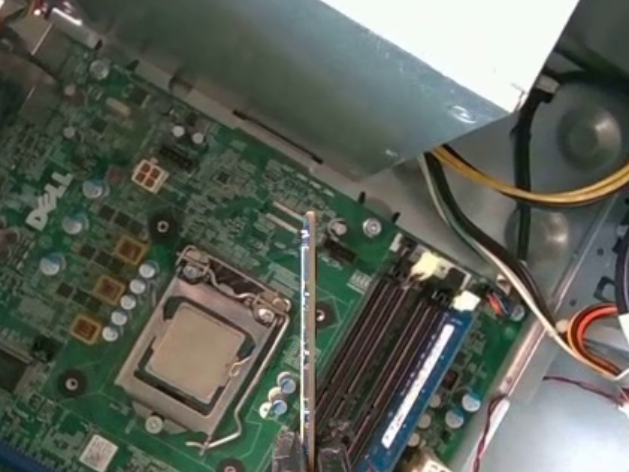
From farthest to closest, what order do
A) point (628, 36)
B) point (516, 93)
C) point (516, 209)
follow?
point (516, 209), point (628, 36), point (516, 93)

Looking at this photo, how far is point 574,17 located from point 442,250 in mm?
110

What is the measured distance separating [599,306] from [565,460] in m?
0.090

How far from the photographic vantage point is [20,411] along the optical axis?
0.237 m

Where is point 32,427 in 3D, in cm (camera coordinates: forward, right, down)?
(23.8, -11.7, 8.0)

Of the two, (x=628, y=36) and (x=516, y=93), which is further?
(x=628, y=36)

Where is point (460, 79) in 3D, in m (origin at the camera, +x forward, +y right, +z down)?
(0.113, 0.028, -0.030)

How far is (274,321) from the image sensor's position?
247 mm

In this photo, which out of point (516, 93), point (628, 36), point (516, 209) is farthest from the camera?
point (516, 209)

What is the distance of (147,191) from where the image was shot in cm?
24.4

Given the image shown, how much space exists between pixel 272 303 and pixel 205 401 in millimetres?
48

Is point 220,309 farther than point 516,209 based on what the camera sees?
No

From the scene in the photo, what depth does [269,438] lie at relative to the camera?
250mm

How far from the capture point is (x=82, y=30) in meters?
0.249

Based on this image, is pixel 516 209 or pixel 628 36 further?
pixel 516 209

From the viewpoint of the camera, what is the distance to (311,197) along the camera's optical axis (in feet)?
0.833

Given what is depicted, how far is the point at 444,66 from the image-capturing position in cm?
11.3

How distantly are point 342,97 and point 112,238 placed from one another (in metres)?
0.128

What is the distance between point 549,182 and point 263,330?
14.7 centimetres

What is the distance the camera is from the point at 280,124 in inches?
9.28

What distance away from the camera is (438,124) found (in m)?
0.141

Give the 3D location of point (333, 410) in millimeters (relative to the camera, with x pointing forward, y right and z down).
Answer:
(249, 8, 72)
